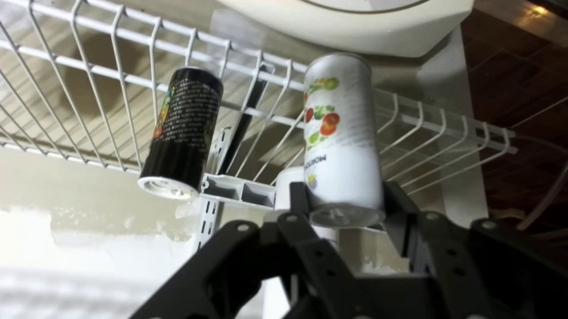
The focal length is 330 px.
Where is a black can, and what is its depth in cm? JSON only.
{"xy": [187, 128], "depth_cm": 22.4}
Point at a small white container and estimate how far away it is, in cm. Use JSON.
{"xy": [342, 128], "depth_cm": 16.3}
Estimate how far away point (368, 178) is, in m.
0.153
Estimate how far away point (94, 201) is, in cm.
47.5
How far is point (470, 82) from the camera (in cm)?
181.9
